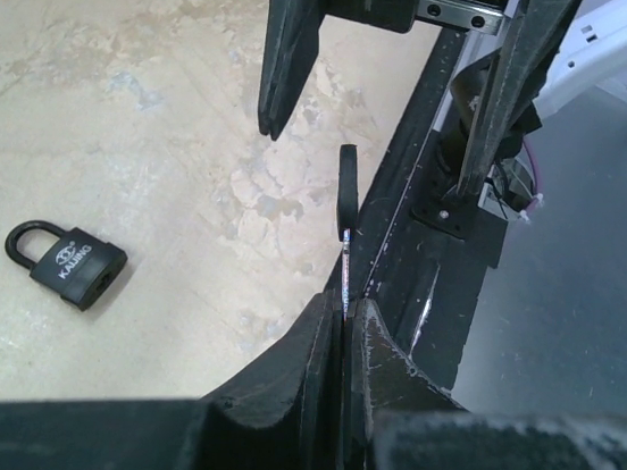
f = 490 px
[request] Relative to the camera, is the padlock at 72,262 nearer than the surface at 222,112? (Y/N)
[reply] Y.
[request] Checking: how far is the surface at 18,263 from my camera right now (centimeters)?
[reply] 42.8 cm or so.
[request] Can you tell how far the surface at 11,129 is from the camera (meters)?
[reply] Around 0.484 m.
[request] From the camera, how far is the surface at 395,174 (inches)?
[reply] Approximately 21.5 in.
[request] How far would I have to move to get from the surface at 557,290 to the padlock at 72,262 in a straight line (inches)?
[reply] About 18.8 in apart.
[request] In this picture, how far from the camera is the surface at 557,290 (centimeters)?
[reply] About 51.9 cm from the camera.
